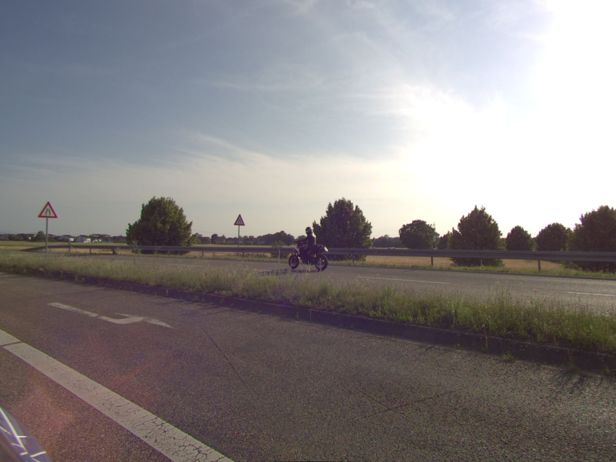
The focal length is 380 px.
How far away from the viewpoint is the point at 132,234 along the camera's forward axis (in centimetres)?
3473

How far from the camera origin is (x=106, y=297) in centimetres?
983

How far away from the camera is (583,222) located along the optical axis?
3676cm

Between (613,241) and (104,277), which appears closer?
(104,277)

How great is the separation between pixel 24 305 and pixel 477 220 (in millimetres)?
30772

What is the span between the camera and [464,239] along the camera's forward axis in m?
31.9

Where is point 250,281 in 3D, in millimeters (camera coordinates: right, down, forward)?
(-1292, 1094, 8650)

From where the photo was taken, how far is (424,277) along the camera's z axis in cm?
1301

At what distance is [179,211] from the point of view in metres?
37.9

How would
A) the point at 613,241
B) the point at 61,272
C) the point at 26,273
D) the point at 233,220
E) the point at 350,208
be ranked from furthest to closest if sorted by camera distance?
the point at 613,241 > the point at 350,208 > the point at 233,220 > the point at 26,273 > the point at 61,272

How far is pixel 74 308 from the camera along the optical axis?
8409mm

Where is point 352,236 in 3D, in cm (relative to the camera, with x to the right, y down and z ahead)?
(356, 43, 3033)

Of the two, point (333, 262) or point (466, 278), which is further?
point (333, 262)

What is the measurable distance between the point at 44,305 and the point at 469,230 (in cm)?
3015

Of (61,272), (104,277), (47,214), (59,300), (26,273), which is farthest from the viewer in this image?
(47,214)

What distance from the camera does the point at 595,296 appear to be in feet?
28.1

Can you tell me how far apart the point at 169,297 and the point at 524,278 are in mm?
10379

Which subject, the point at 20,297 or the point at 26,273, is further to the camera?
the point at 26,273

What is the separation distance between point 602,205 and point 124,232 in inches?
1804

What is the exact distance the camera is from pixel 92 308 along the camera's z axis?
330 inches

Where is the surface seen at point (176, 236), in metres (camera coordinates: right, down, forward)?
(-12.38, 0.53, 36.29)

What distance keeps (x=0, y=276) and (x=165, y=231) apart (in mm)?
19254

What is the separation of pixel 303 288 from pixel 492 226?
92.4 ft
